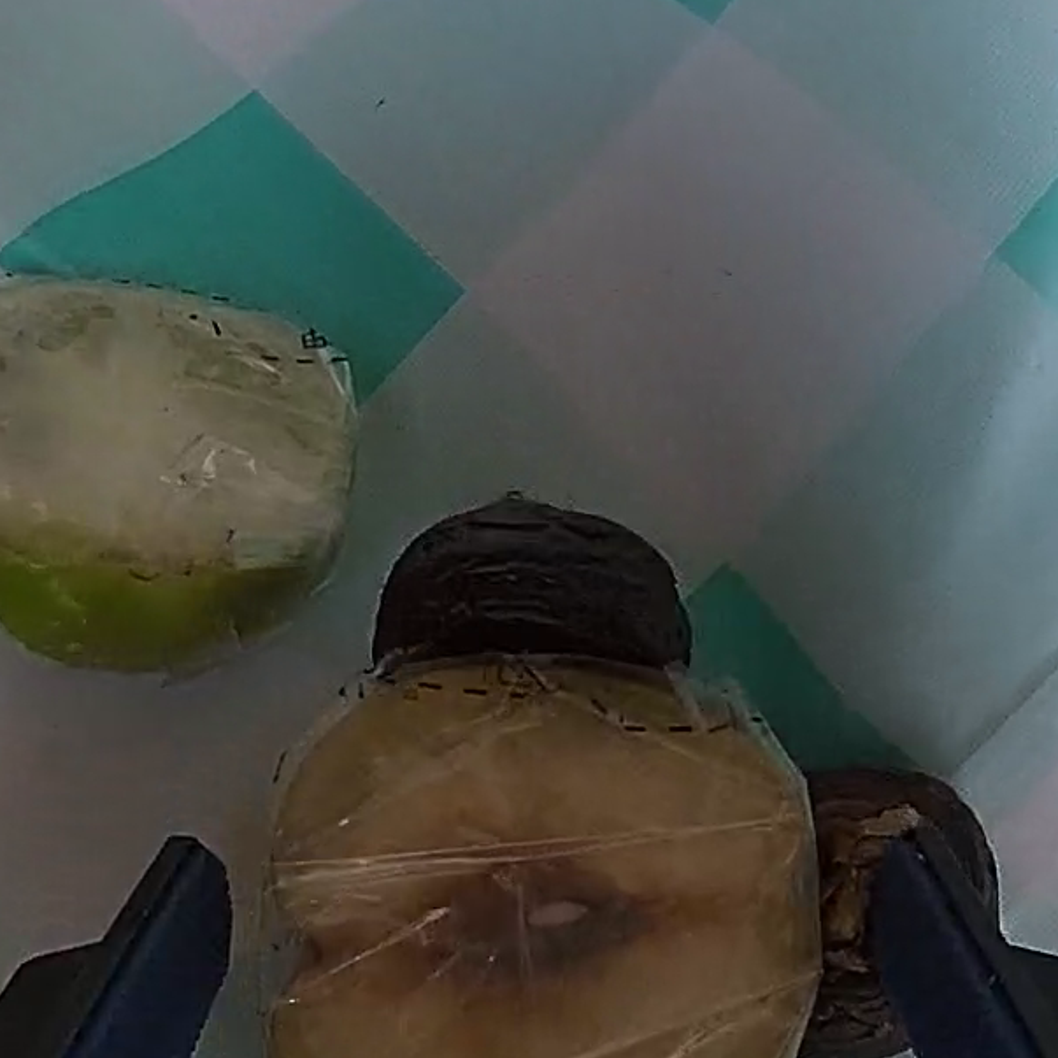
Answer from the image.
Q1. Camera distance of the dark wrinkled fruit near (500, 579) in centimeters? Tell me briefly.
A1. It's roughly 12.7 centimetres from the lens.

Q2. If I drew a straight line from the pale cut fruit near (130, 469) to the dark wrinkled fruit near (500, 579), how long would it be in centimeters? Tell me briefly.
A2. Roughly 4.6 centimetres.

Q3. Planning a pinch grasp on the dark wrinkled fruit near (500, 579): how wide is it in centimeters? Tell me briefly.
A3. Around 2.0 centimetres, I'd say.

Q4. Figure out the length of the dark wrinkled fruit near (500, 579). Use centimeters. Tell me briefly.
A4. That's around 3.5 centimetres.

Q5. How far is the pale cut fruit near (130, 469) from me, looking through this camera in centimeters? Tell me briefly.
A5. Somewhere near 12.2 centimetres.

